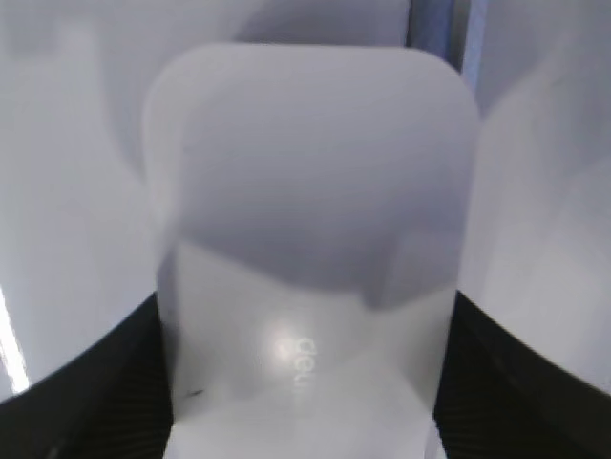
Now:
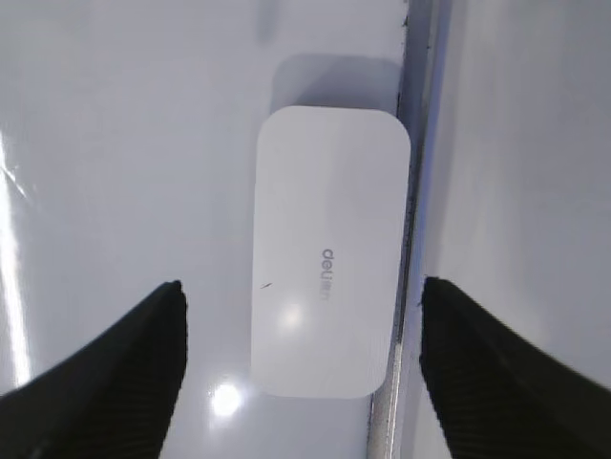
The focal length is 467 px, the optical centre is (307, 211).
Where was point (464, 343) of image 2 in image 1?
on the gripper
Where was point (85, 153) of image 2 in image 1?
out of view
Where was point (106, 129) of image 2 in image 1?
out of view
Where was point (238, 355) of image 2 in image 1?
hidden
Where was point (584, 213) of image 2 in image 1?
out of view
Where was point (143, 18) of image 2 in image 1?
out of view
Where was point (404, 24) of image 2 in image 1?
out of view
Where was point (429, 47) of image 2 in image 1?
out of view
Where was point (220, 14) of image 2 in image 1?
out of view
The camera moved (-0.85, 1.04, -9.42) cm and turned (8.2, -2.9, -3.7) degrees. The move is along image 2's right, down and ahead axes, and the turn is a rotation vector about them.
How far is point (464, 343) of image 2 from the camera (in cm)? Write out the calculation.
Same point in image 1: it moves with the camera, so can't triangulate
Depth ≈ 9.3 cm
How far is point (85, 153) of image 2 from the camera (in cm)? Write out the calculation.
Same point in image 1: out of view, so can't triangulate
Depth ≈ 22.0 cm
